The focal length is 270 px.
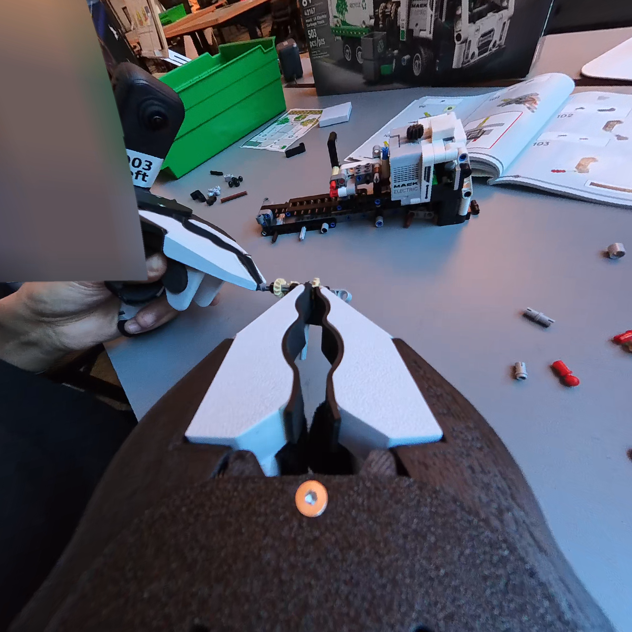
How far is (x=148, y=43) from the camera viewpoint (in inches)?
35.72

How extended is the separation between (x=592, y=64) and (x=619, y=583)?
521 millimetres

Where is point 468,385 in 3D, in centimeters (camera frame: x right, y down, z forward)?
(9.4, 4.3, 16.3)

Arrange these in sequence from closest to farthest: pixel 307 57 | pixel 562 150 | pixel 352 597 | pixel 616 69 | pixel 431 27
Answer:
1. pixel 352 597
2. pixel 562 150
3. pixel 616 69
4. pixel 431 27
5. pixel 307 57

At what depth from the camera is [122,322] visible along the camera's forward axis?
0.23m

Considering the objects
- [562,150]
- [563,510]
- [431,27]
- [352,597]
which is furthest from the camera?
[431,27]

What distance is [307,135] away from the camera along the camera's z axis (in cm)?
43.7

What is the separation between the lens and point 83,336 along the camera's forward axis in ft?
0.73

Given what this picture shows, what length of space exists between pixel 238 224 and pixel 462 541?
0.35 meters

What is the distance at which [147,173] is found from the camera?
230 mm

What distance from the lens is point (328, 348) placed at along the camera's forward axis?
106 mm

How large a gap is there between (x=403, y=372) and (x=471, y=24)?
51.5cm

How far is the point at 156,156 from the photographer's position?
22.1 centimetres

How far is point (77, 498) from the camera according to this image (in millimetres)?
182

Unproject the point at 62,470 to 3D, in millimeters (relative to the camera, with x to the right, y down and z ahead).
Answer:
(-178, 109, 187)

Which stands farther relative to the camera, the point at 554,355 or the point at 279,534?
the point at 554,355

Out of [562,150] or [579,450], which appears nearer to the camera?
[579,450]

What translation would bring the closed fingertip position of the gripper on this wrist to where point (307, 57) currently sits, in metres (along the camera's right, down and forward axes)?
(-0.025, -0.745, 0.627)

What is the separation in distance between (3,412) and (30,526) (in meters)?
0.08

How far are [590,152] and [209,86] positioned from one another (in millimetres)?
509

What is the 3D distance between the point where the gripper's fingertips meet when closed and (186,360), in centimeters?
14.7

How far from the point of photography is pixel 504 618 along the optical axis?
0.04 m

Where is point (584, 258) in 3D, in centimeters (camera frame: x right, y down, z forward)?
(19.2, -4.1, 19.0)

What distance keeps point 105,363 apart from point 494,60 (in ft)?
5.42

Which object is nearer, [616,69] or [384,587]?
[384,587]

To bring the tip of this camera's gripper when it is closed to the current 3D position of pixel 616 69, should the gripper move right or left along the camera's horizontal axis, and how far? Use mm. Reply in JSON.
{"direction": "right", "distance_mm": 350}

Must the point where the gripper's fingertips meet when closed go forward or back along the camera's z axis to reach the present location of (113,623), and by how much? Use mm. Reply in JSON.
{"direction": "back", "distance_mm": 115}
